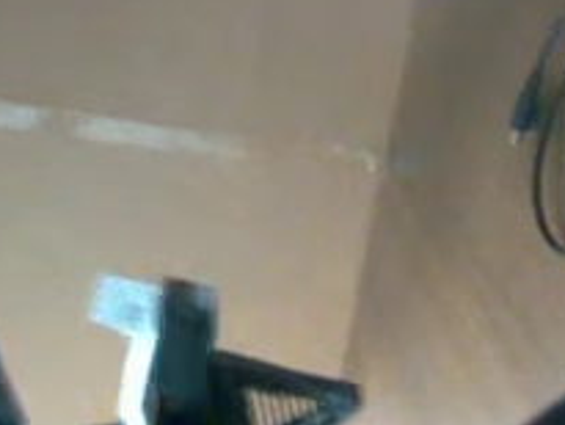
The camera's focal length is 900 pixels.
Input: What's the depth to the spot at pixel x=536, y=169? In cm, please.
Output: 61.7 cm
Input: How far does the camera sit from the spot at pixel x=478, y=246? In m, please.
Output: 0.709 m
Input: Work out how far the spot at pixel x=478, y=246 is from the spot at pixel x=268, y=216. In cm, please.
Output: 38.8 cm
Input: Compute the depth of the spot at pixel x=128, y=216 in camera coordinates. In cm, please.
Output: 103.3 cm
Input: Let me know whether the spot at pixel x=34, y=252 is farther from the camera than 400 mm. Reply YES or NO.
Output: YES
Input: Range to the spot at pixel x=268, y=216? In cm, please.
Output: 105.7 cm
